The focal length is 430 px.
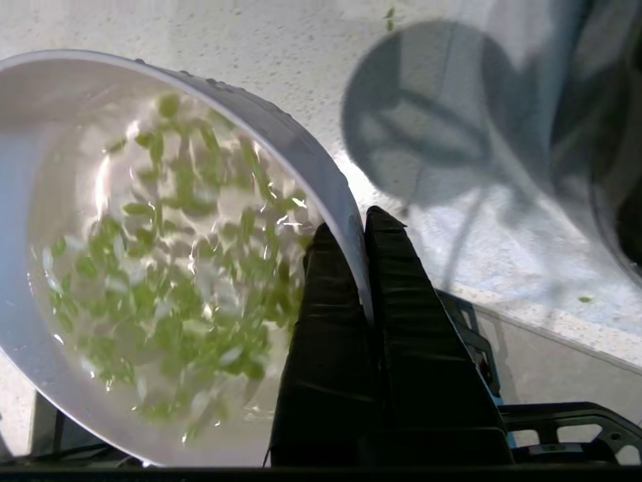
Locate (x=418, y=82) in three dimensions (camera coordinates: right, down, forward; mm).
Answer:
(74, -122, 329)

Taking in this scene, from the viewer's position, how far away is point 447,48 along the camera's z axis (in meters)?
0.32

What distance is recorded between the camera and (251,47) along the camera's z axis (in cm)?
35.8

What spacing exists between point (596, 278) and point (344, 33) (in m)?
0.27

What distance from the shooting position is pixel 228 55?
0.36 m

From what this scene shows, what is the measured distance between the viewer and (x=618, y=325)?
333 millimetres

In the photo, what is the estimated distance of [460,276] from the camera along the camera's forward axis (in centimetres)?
35.8

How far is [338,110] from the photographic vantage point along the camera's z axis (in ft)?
1.16

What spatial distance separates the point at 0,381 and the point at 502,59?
26.06 inches

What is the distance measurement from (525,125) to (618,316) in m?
0.17

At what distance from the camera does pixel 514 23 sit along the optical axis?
295mm

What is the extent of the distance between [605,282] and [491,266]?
8.2 centimetres

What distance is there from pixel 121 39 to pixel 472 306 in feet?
1.28

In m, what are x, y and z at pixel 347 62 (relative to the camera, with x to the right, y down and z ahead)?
(0.021, -0.141, 0.341)

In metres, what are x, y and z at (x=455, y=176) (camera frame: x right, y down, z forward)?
(0.106, -0.050, 0.337)

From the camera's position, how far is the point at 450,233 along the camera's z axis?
13.74 inches

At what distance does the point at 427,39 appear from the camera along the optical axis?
0.32m

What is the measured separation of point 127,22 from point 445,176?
1.007 ft
